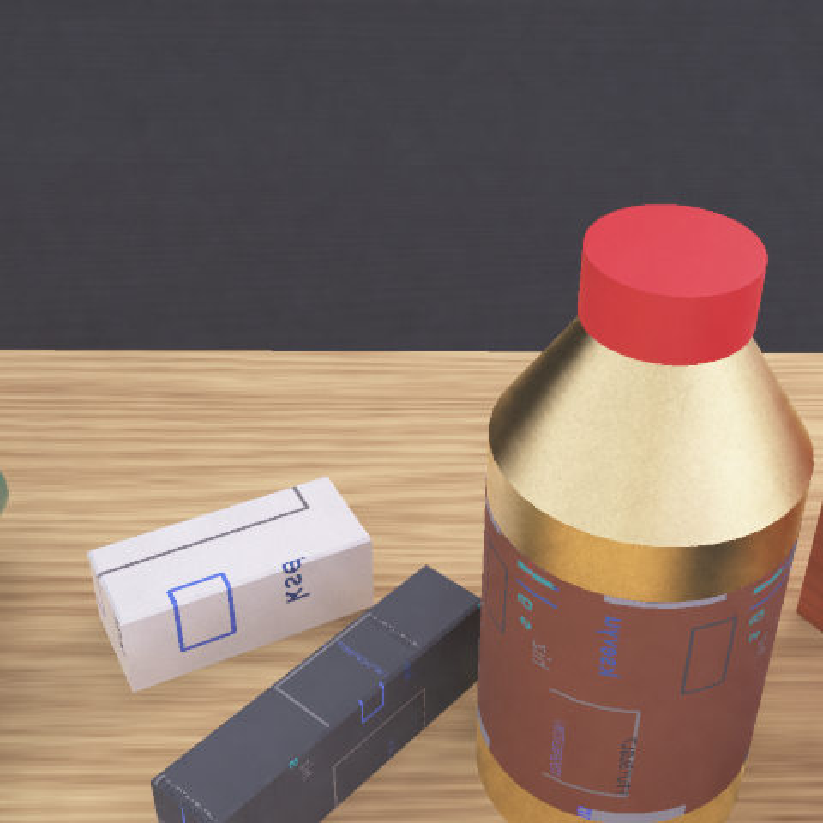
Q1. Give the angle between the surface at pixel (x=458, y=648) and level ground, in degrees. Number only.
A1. 90

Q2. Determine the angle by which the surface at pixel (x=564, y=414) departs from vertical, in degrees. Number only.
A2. 33

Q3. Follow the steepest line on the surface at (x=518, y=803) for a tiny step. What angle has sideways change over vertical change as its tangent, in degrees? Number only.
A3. 0

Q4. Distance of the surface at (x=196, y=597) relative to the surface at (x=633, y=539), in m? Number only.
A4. 0.121

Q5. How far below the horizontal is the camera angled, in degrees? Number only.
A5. 37

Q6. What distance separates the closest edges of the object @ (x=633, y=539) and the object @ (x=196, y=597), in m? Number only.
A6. 0.040

